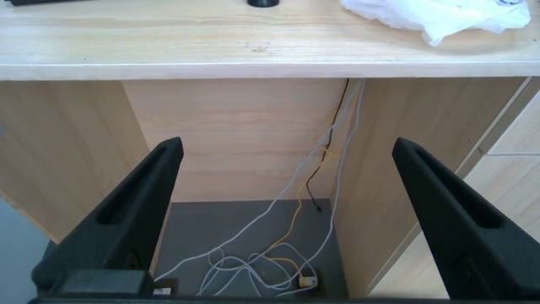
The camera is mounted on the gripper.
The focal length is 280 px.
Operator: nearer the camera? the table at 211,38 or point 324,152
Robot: Should be the table at 211,38.
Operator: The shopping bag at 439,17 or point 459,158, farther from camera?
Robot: point 459,158
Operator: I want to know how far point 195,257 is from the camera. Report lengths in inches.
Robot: Roughly 44.3 in from the viewpoint.
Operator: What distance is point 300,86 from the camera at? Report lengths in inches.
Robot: I'd estimate 34.4 in.
